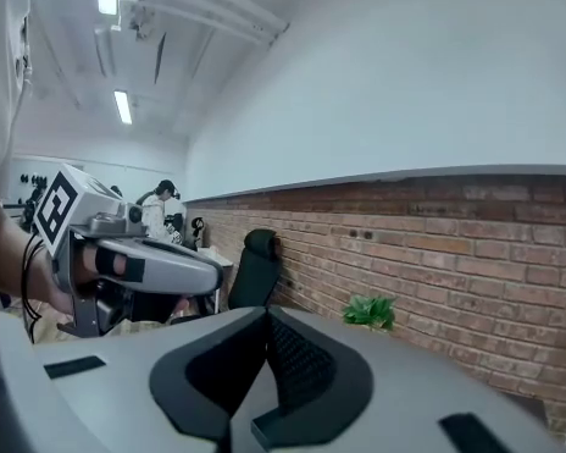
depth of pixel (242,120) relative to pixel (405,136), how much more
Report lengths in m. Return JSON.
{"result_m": 1.06}
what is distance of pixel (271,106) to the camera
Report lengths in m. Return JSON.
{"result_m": 1.18}
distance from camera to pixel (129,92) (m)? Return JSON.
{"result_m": 1.94}
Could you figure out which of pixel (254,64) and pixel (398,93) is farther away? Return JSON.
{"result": "pixel (254,64)"}
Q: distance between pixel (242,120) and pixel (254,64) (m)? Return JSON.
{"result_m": 0.70}
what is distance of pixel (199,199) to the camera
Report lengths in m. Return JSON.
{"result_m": 2.75}
